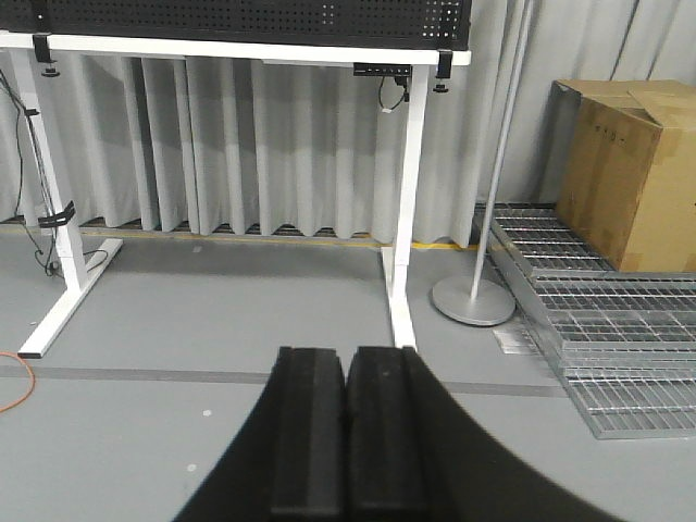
Depth ordering question: point [462, 269] in front of point [549, 396] relative to the camera? no
Pick the nearer of point [288, 182] and point [621, 381]. Tell me briefly. Looking at point [288, 182] and point [621, 381], the camera sits closer to point [621, 381].
What is the depth value of point [198, 227]? Tell me briefly. Point [198, 227] lies at roughly 7.1 ft from the camera.
Give the 3D distance separating point [288, 182] and point [549, 396]. Tell me briefly. Going straight from point [288, 182] to point [549, 396] covers 4.0 ft.
